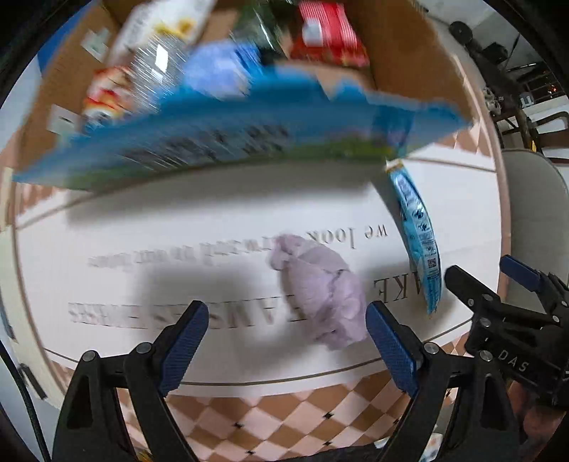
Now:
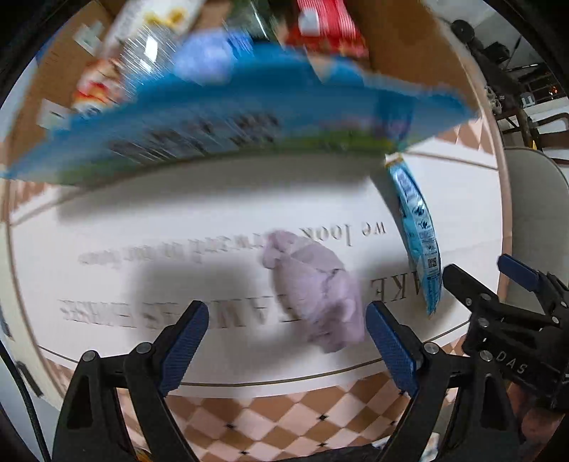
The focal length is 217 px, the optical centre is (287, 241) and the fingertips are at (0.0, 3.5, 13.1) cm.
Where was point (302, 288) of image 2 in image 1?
[309, 288]
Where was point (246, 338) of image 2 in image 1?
[254, 337]
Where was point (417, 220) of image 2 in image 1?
[417, 223]
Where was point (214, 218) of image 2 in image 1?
[225, 222]
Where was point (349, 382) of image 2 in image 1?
[353, 380]
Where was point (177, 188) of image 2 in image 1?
[189, 194]
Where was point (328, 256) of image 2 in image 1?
[333, 258]
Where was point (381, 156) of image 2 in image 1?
[382, 163]
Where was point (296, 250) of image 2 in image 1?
[303, 252]
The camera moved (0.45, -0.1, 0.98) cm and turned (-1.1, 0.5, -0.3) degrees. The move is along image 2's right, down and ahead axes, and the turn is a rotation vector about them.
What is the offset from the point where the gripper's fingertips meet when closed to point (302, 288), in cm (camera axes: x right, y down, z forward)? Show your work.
Match in image 1: (309, 288)
Lens distortion: small
Corrected for the turn = (309, 288) rotated by (1.1, -0.5, 0.3) degrees = (307, 284)
Disparity in x = 307 - 302 = 5 px, too small to triangulate
Depth by eye ~ 15.8 cm
Right of the camera = (x - centre x) * depth / focal length = (302 - 287) * 15.8 / 217 = 1.1 cm
Down from the camera = (y - centre y) * depth / focal length = (288 - 241) * 15.8 / 217 = 3.4 cm
From the fingertips = (right, down, depth) - fingertips = (1.1, 3.4, 15.8) - (0.0, 3.5, 13.1) = (1.1, -0.1, 2.7) cm
Would closing now pinch that exact spot? no
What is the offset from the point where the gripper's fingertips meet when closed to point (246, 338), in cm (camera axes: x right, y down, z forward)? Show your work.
Match in image 1: (254, 337)
Lens distortion: small
Corrected for the turn = (254, 337) rotated by (1.1, -0.5, 0.3) degrees = (252, 332)
Disparity in x = 252 - 246 = 6 px, too small to triangulate
Depth by eye ~ 18.1 cm
Right of the camera ~ -3.8 cm
Down from the camera ~ 8.8 cm
From the fingertips = (right, down, depth) - fingertips = (-3.8, 8.8, 18.1) - (0.0, 3.5, 13.1) = (-3.8, 5.3, 5.0) cm
Would closing now pinch that exact spot? no
